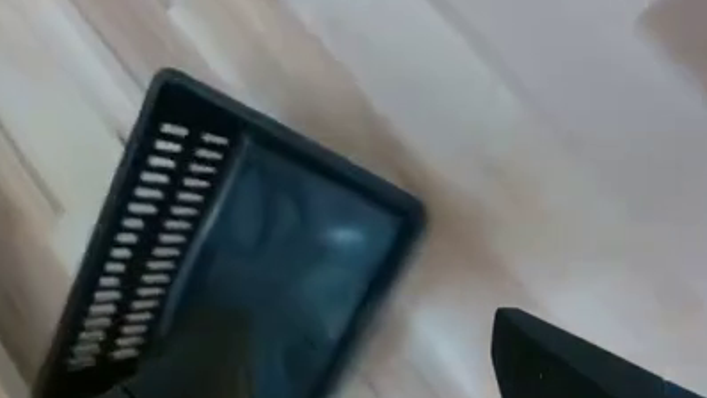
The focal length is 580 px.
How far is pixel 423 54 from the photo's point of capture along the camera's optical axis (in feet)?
0.769

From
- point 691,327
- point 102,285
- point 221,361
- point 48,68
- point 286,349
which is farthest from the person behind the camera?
point 48,68

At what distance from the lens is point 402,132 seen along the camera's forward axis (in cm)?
23.7

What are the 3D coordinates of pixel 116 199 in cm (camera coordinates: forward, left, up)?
(21.5, 9.1, 0.0)

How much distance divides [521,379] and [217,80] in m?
0.209

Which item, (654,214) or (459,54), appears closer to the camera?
(654,214)

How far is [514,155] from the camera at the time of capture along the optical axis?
223 mm

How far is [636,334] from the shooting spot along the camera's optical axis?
0.689 feet

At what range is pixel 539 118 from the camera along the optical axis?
0.221 metres

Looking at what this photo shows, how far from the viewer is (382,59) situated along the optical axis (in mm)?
239

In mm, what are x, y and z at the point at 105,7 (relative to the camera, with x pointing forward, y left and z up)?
(283, 123, 94)

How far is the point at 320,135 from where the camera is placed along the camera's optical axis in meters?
0.248

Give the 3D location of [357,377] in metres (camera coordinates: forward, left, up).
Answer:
(0.243, -0.002, -0.077)

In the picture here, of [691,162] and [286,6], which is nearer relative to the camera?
[691,162]

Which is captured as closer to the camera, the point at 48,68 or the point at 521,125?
the point at 521,125

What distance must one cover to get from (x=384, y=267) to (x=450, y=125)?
0.206ft

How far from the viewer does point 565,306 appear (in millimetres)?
217

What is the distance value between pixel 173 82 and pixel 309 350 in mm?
125

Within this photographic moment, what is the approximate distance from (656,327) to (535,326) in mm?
137

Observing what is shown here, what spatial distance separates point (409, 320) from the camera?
0.236 meters

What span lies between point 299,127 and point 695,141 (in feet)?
0.487

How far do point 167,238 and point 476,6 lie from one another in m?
0.159

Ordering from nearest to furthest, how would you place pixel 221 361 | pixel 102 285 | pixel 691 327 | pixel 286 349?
1. pixel 221 361
2. pixel 691 327
3. pixel 102 285
4. pixel 286 349
